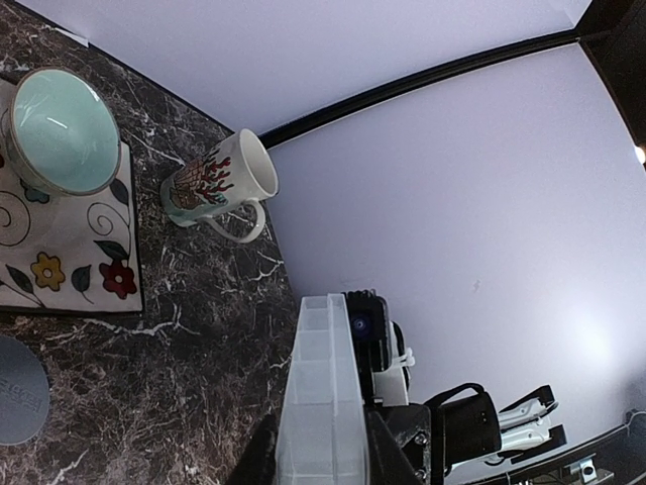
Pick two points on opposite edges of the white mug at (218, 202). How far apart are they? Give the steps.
Actual size ≈ 14.5 cm
Opposite edges: (184, 226), (272, 166)
Size in pixels = √((272 - 184)² + (226 - 166)²) = 107 px
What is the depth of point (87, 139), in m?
0.264
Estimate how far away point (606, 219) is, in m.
0.618
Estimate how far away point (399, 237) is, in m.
0.776
